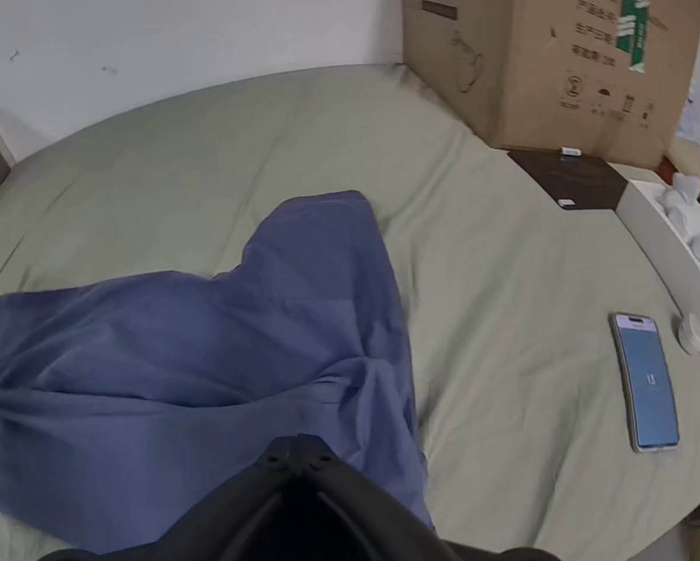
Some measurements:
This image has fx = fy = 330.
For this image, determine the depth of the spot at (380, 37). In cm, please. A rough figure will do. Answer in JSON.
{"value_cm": 88}
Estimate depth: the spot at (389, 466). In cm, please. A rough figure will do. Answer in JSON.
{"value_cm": 20}
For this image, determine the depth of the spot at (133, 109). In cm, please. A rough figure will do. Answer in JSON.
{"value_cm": 86}
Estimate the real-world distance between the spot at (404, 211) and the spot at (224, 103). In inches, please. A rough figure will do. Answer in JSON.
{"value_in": 25}
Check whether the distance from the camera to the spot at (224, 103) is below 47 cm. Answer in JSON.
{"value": false}
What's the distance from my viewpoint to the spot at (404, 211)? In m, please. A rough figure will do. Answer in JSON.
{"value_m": 0.42}
